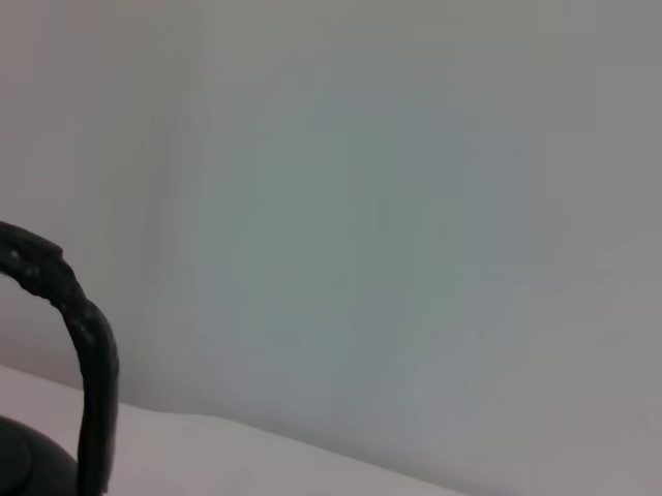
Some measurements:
Q: Report the depth value at the point at [295, 84]. In millimeters, please. A rough figure will do. Tell me briefly.
A: Around 424 mm.
Q: Depth estimate for the pale wall at [415, 208], please. In millimeters, please. A rough figure will do. Answer in a sentence.
A: It's 416 mm away.
Q: Next, the distance between the pale wall at [415, 208] and the point at [538, 312]. In millimeters, please. A rough figure will do. Tell me briefly.
A: Best guess: 105 mm.
Q: Work out how far the point at [325, 395] is from the camera's viewpoint. In millimeters, please. A rough figure will do. Answer in a sentence.
A: It's 441 mm away.
